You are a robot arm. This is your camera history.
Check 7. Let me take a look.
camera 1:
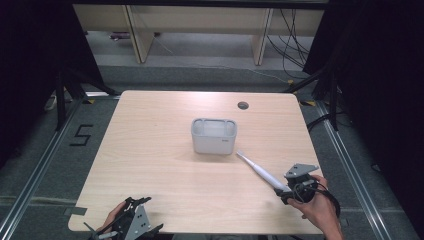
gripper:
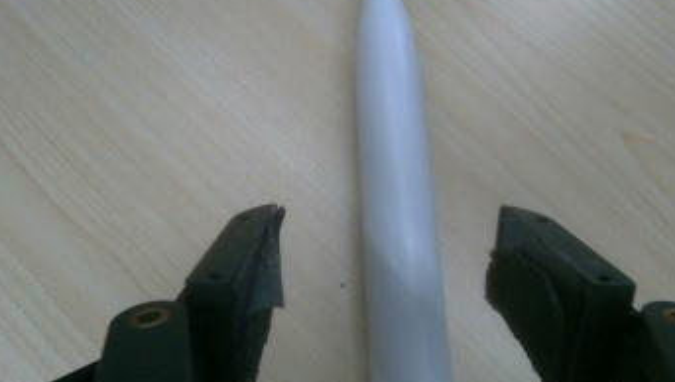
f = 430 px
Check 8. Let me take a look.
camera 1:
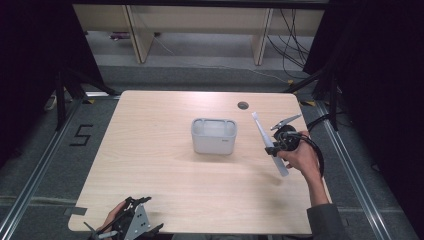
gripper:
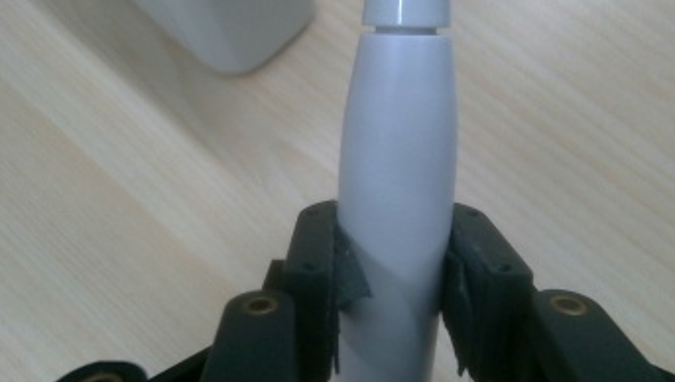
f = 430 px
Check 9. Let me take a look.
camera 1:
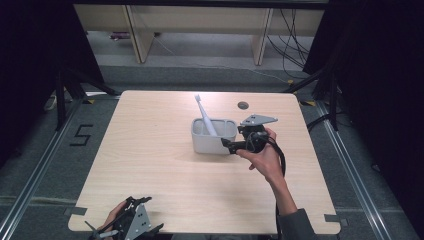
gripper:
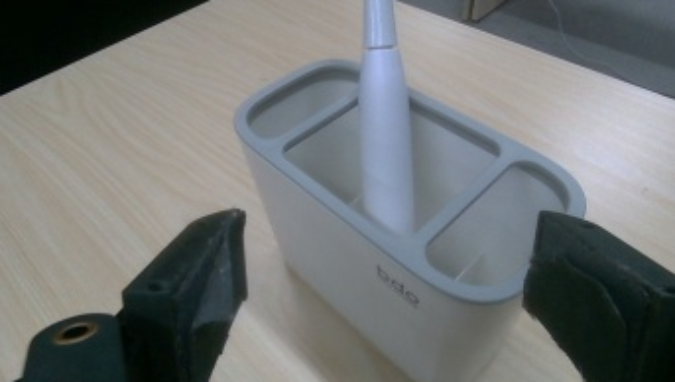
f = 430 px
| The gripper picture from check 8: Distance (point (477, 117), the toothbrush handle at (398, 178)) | 155 millimeters. |
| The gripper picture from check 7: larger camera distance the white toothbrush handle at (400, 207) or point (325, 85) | Point (325, 85). |
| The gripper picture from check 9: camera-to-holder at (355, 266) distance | 177 millimeters. |
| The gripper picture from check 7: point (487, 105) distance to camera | 183 millimeters. |
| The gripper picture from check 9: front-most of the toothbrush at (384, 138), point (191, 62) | The toothbrush at (384, 138). |
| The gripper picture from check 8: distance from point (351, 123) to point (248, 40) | 134 millimeters. |
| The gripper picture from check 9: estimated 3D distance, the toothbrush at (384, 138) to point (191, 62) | 321 millimeters. |
